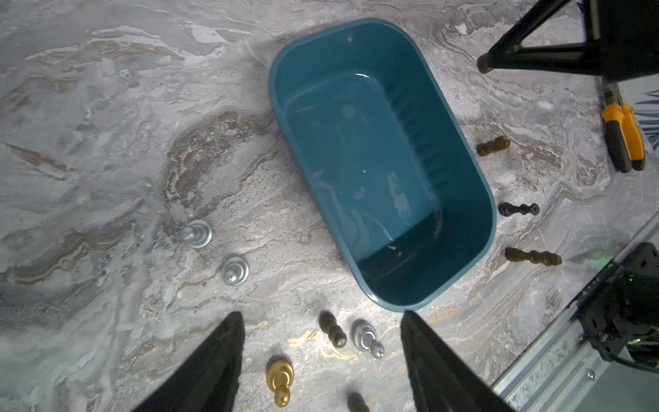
Looking through the camera, point (535, 223) is about 0.32 meters away.
Between point (255, 288) and point (404, 137), the lens is nearest to point (255, 288).
In camera coordinates, point (453, 121) has a depth of 0.23 meters.
Seen from the camera, point (219, 201) lies at a depth of 0.23 meters.
The distance separating point (404, 137) and point (219, 201) is roughly 0.22 meters.
The camera is separated from point (472, 241) by 0.23 meters.
In camera coordinates, point (170, 251) has a depth of 0.21 meters.
The distance separating point (472, 241) and point (453, 121) is roughly 0.11 meters.
